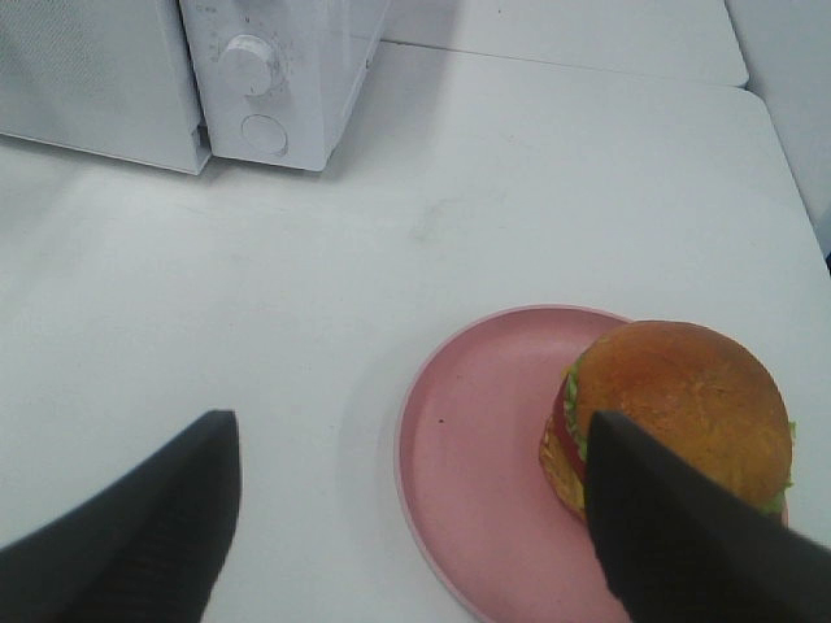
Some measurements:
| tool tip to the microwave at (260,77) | 39 cm |
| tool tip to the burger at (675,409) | 22 cm |
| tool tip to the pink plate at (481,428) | 28 cm |
